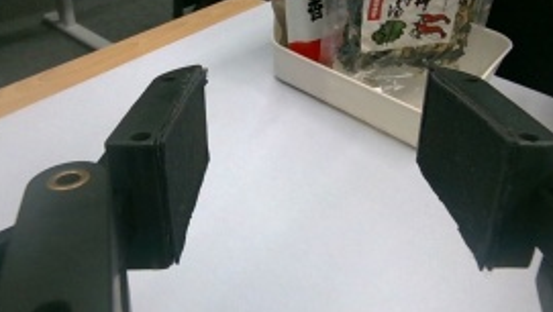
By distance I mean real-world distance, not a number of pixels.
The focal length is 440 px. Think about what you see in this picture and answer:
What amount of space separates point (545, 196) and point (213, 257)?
0.278m

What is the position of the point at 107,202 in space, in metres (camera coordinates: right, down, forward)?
(-0.026, 0.007, 0.070)

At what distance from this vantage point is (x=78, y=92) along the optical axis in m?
0.464

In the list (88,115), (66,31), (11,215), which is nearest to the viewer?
(11,215)

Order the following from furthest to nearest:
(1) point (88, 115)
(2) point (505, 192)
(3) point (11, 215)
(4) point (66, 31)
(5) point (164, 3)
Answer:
1. (5) point (164, 3)
2. (4) point (66, 31)
3. (1) point (88, 115)
4. (3) point (11, 215)
5. (2) point (505, 192)

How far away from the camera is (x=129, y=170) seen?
0.257 feet

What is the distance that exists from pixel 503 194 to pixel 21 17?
2.266 metres

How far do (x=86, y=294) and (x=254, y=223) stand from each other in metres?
0.305

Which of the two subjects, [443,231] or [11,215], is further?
[443,231]

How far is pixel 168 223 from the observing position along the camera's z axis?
3.28 inches

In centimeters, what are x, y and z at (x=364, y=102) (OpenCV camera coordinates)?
(9.0, -5.5, 45.2)

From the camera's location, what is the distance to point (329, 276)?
330mm

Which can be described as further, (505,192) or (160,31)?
(160,31)

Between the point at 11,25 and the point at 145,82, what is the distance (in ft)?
5.726

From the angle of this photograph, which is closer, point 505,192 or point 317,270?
point 505,192

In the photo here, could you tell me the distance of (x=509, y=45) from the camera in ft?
1.486

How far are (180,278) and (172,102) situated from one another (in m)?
0.249

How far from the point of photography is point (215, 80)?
0.506 meters

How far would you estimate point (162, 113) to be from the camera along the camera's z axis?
86mm

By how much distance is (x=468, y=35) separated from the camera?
0.468 meters

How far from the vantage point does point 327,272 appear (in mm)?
333

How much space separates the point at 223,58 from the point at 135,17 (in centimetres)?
166.1

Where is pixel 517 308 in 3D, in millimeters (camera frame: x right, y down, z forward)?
(176, 111, 327)
